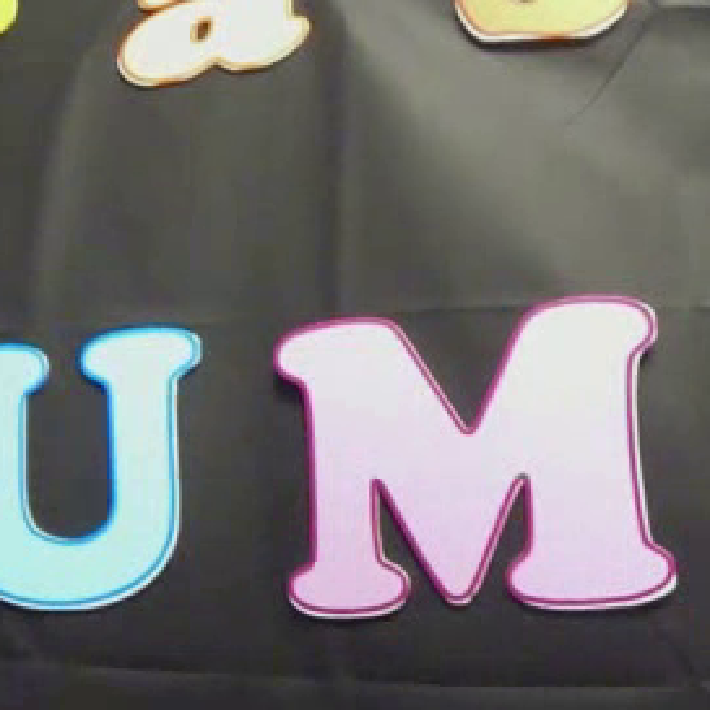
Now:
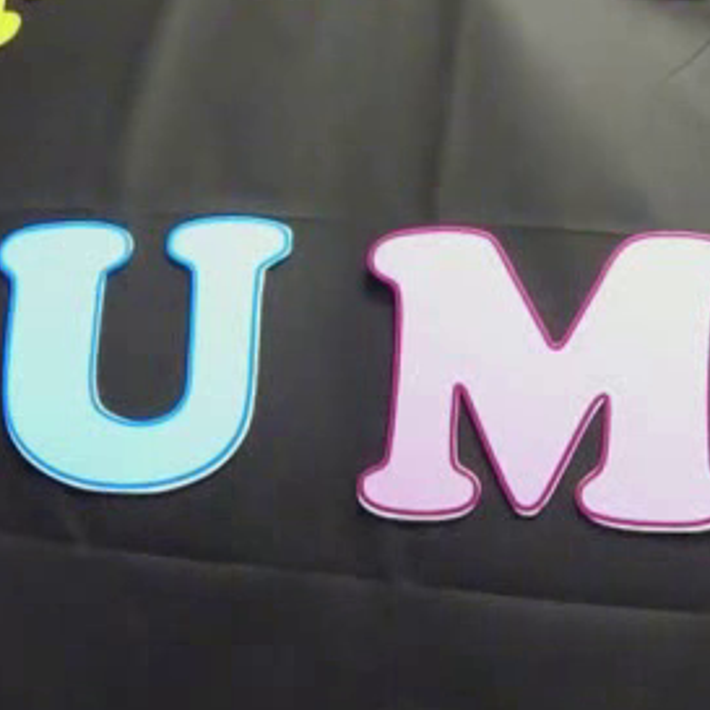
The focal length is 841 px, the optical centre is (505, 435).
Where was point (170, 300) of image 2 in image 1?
[89, 418]
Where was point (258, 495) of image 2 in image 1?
[195, 603]
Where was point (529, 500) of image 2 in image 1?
[460, 589]
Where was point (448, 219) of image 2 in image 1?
[350, 311]
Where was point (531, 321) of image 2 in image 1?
[442, 407]
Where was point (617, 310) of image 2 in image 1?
[528, 386]
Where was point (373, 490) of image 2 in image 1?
[304, 591]
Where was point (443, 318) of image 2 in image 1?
[353, 413]
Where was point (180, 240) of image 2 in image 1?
[93, 356]
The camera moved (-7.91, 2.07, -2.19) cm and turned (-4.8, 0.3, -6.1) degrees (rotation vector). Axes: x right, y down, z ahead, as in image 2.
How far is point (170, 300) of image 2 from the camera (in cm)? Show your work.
In image 1: (89, 418)
Lens distortion: too large to triangulate
Estimated depth ≈ 78.7 cm
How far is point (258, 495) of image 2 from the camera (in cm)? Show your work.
In image 1: (195, 603)
Lens distortion: too large to triangulate
Estimated depth ≈ 78.6 cm
